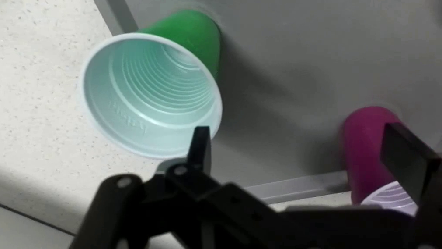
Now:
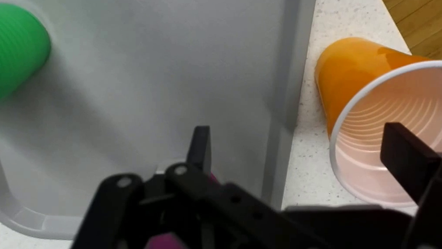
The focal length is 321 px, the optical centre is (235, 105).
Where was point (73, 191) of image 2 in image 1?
[260, 161]
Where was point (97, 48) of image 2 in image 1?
[260, 22]
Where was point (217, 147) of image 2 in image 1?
[390, 82]
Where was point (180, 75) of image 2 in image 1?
[342, 22]
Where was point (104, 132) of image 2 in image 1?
[279, 99]
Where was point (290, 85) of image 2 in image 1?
out of view
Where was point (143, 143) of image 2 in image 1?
[316, 99]
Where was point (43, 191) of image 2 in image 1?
[235, 167]
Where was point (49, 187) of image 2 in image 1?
[239, 162]
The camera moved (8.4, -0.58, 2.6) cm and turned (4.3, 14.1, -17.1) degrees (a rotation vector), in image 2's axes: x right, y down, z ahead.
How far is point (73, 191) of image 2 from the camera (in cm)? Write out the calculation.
Same point in image 1: (260, 161)
Lens distortion: small
Without the rotation = (260, 161) rotated by (-4.3, -14.1, 17.1) degrees = (159, 180)
Disparity in x = 159 − 73 = 86 px
Pixels from centre = 159 − 235 = -76 px
Depth = (focal length × move right − pixels from centre × move ahead) ÷ disparity = (321 × 8.4 − (-76) × 2.6) ÷ 86 = (2696.4 − (-197.6)) ÷ 86 = 2894 ÷ 86 = 33.7 cm
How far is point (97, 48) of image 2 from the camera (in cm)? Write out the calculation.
Same point in image 1: (260, 22)
Lens distortion: small
Without the rotation = (260, 22) rotated by (-4.3, -14.1, 17.1) degrees = (201, 46)
Disparity in x = 201 − 97 = 104 px
Pixels from centre = 201 − 235 = -34 px
Depth = (focal length × move right − pixels from centre × move ahead) ÷ disparity = (321 × 8.4 − (-34) × 2.6) ÷ 104 = (2696.4 − (-88.4)) ÷ 104 = 2784.8 ÷ 104 = 26.8 cm
